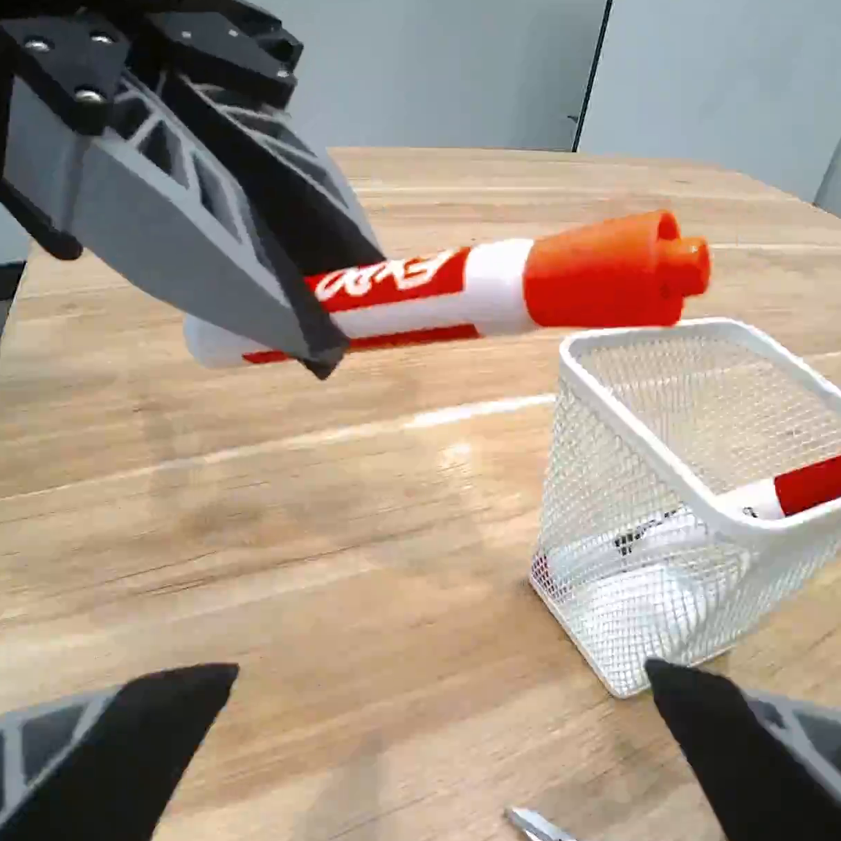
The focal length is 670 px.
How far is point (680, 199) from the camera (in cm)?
77.6
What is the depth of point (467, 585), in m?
0.28
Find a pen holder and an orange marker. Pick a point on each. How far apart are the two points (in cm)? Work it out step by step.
Pen holder: pixel (673, 419), depth ≈ 26.8 cm
Orange marker: pixel (624, 271), depth ≈ 10.1 cm
Gap across the image ≈ 6.6 cm
Depth gap = 26.8 - 10.1 = 16.7 cm
Straight-line distance = √(gap across the image² + depth gap²) = √(6.6² + 16.7²) = 18.0 cm
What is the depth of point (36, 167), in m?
0.13
